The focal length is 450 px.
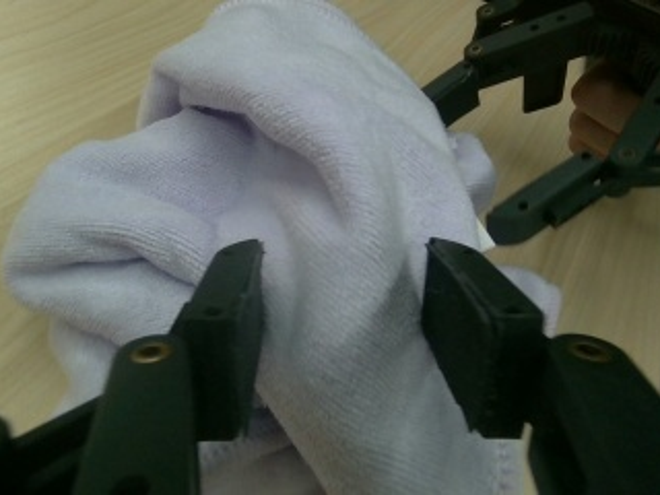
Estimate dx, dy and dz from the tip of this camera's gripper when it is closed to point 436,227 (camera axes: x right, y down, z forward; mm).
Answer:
(25, -13, 6)

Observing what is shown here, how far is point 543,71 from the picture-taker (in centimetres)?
22.2

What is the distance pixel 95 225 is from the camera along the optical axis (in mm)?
110

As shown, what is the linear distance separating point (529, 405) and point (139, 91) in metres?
0.24

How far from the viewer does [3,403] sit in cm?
13.9

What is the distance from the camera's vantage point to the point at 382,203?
101mm

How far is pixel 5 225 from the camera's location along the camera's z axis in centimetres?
17.2

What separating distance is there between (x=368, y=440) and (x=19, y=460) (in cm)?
6.3

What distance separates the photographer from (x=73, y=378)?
0.13m

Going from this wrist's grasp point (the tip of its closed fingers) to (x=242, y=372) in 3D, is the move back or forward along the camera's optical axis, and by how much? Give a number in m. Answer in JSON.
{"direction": "back", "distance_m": 0.036}

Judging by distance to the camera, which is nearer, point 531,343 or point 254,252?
point 531,343

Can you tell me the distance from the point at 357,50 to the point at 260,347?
0.407ft

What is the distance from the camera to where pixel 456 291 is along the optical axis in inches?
3.33

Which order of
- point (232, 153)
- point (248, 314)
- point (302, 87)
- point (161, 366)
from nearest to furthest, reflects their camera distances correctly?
point (161, 366) < point (248, 314) < point (302, 87) < point (232, 153)

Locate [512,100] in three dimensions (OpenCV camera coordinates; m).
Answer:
(0.136, -0.110, 0.343)

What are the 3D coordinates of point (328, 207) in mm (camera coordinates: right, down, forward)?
(0, -9, 105)

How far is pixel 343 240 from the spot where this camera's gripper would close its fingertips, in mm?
19

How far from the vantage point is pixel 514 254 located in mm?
248

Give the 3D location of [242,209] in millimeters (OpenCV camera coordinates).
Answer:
(-26, -11, 128)

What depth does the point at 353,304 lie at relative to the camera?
95 mm

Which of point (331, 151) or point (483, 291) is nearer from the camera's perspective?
point (483, 291)

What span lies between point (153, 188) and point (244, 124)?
0.112 feet

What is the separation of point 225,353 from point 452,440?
6.0 cm

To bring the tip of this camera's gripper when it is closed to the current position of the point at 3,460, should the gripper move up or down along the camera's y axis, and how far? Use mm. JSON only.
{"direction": "down", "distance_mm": 19}

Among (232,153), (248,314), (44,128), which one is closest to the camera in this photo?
(248,314)

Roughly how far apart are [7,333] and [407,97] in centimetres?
16.5

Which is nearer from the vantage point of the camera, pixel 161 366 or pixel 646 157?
pixel 161 366
